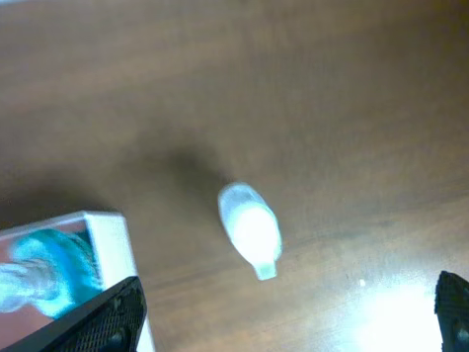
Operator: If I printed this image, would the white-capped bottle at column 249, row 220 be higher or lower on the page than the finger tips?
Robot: higher
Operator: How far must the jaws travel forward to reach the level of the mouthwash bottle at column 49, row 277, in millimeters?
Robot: approximately 107mm
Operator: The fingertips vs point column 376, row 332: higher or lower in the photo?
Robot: higher
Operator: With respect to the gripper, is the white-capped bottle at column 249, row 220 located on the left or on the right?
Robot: left
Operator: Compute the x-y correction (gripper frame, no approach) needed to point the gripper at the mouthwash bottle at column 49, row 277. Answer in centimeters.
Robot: 17cm to the left, 9cm down
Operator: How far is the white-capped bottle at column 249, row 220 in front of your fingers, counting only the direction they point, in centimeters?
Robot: approximately 14cm
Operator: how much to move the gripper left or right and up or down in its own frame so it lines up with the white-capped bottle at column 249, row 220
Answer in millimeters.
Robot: 23mm to the left, 63mm down
